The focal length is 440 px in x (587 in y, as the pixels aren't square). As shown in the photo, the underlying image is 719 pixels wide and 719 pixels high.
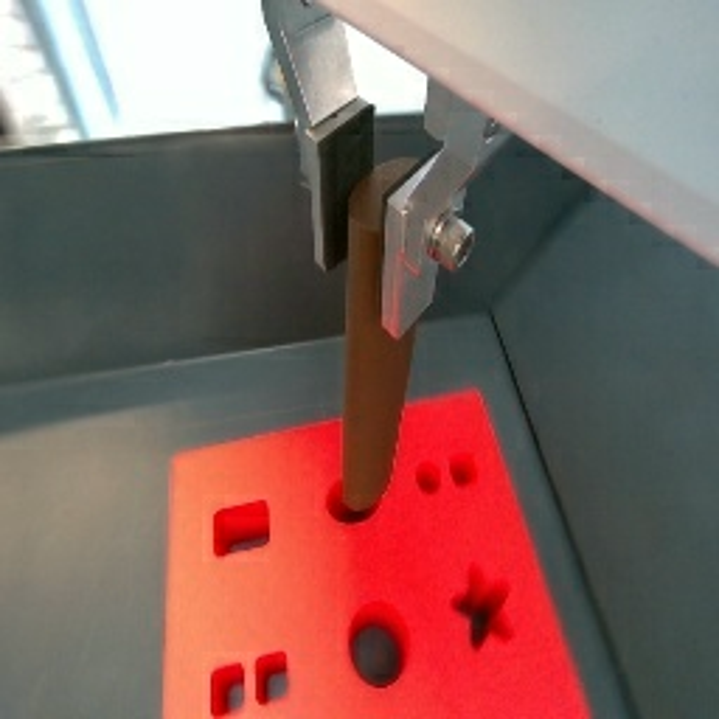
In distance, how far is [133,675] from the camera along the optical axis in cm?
28.6

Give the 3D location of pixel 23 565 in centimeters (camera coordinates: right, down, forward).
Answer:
(-23.8, 11.3, 31.5)

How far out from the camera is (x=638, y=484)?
1.004 feet

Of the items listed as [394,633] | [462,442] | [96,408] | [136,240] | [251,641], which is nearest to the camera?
[251,641]

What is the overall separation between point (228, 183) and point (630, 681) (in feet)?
1.26

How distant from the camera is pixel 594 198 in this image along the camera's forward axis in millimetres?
380

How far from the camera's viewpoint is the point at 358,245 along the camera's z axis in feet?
0.48

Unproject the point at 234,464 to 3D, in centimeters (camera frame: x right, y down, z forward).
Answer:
(-8.1, 5.5, 30.3)

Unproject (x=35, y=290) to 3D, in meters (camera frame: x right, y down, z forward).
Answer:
(-0.254, -0.041, 0.348)

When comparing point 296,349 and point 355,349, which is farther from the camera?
point 296,349

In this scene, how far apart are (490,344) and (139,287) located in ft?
1.04

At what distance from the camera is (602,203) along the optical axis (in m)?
0.37

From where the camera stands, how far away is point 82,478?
347 millimetres

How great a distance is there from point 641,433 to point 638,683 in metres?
0.12

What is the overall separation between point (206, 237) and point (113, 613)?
21.9cm

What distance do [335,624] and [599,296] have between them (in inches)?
11.11

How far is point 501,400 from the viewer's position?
0.39 meters

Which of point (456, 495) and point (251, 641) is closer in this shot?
point (251, 641)

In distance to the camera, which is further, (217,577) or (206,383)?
(206,383)

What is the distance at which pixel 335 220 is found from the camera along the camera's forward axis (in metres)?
0.15

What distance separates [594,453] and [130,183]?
1.254 feet

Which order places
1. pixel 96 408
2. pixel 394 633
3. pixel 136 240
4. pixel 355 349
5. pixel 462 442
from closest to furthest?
pixel 355 349
pixel 394 633
pixel 462 442
pixel 136 240
pixel 96 408

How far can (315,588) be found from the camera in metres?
0.27
